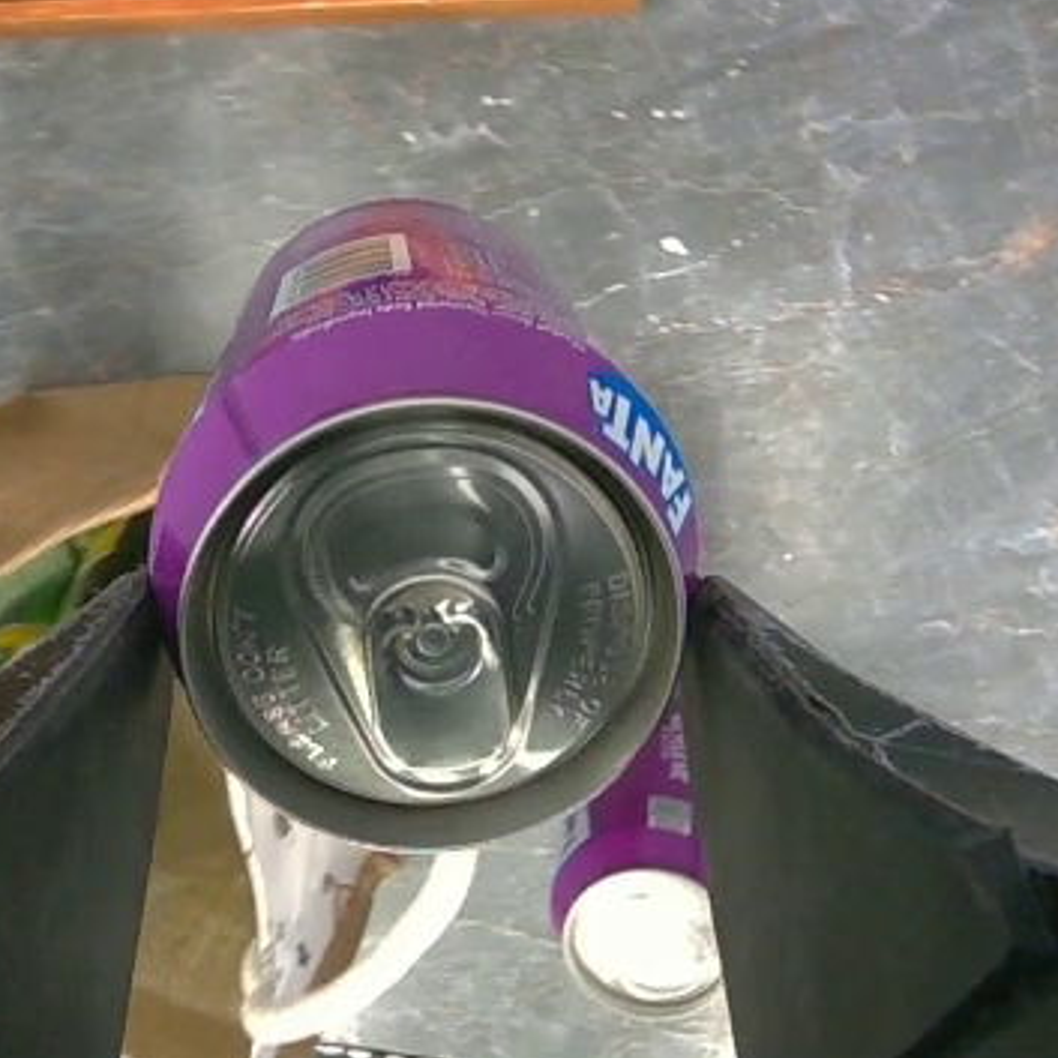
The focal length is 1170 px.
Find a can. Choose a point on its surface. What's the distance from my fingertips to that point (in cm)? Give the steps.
Where the fingertips would meet: at (428, 616), depth ≈ 14.9 cm
Can: at (427, 526), depth ≈ 12.1 cm
Forward = object depth − fingertip depth = 12.1 − 14.9 = -2.8 cm
Right of the fingertips ≈ 0.0 cm
Down from the fingertips ≈ -1.2 cm
Straight-line distance = √(forward² + right² + down²) = √((-2.8)² + 0.0² + (-1.2)²) = 3.0 cm
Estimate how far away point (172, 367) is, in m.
0.47
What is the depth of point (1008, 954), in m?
0.06
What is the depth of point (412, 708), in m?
0.12
